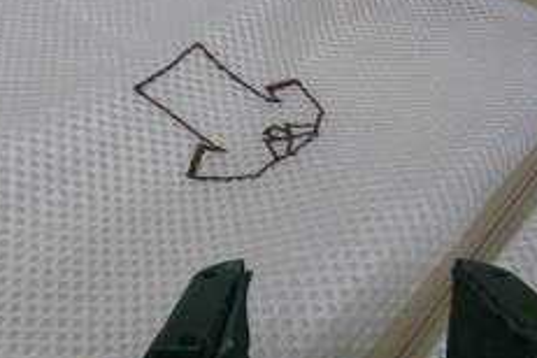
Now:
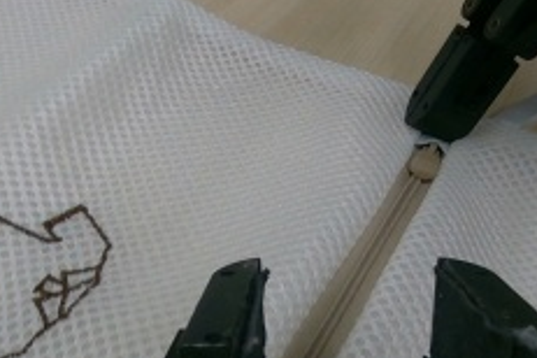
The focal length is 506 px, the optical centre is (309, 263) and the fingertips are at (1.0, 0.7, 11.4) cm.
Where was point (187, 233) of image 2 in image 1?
[385, 114]
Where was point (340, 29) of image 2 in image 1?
out of view
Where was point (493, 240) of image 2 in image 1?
out of view
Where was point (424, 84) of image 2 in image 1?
out of view
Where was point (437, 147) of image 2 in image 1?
out of view
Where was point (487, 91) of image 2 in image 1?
out of view
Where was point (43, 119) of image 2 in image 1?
[268, 5]
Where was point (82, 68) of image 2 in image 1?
out of view
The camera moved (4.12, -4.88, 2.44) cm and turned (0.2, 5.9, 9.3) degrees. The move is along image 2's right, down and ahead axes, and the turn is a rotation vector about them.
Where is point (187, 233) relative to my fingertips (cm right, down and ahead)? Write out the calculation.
Same point in image 1: (385, 114)
Lens distortion: small
Without the rotation = (385, 114) rotated by (-0.2, -5.9, -9.3) degrees = (308, 111)
Disparity in y = 111 − 233 = -122 px
Pixels from centre = 111 − 263 = -152 px
Depth = (focal length × move down − pixels from centre × move ahead) ÷ disparity = (506 × (-4.88) − (-152) × 2.44) ÷ (-122) = (-2469.28 − (-370.88)) ÷ (-122) = -2098.4 ÷ (-122) = 17.2 cm
Right of the camera = (x − centre x) × depth ÷ focal length = (187 − 309) × 17.2 ÷ 506 = -4.1 cm
Down from the camera = (y − centre y) × depth ÷ focal length = (233 − 263) × 17.2 ÷ 506 = -1.0 cm
From the fingertips = (right, down, depth) − fingertips = (-4.1, -1.0, 17.2) − (1.0, 0.7, 11.4) = (-5.1, -1.7, 5.8) cm
Would closing now pinch that exact spot? no
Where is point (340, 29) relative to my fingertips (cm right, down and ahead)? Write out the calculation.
Same point in image 1: out of view, so can't triangulate
Estimated depth ≈ 25.7 cm
Right of the camera = (x − centre x) × depth ÷ focal length = (340 − 309) × 25.7 ÷ 506 = 1.6 cm
Down from the camera = (y − centre y) × depth ÷ focal length = (29 − 263) × 25.7 ÷ 506 = -11.9 cm
From the fingertips = (right, down, depth) − fingertips = (1.6, -11.9, 25.7) − (1.0, 0.7, 11.4) = (0.6, -12.6, 14.3) cm
Would closing now pinch that exact spot? no
